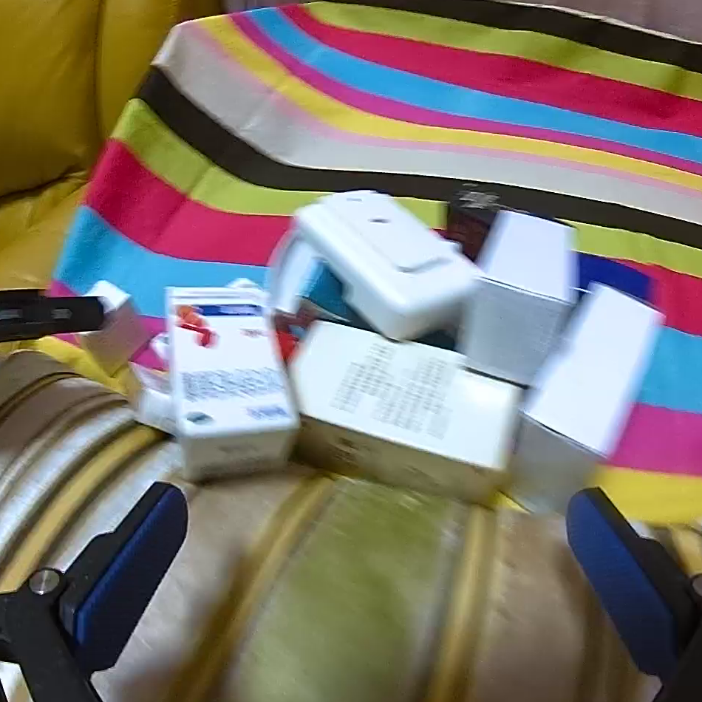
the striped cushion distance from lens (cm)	11.2
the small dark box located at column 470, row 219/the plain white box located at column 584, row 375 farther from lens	small dark box
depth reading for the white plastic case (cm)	19.6
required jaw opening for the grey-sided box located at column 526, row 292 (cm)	3.6
